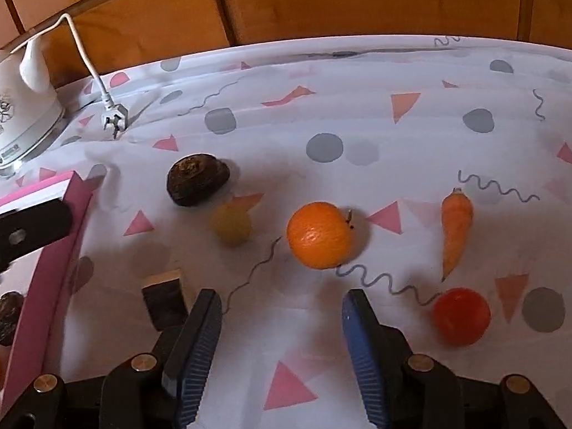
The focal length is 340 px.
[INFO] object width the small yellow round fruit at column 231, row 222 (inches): 1.0
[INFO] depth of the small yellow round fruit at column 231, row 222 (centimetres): 21.3
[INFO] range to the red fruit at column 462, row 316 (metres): 0.141
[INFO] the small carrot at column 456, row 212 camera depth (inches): 7.5
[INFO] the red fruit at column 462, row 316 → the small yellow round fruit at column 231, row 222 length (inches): 5.7
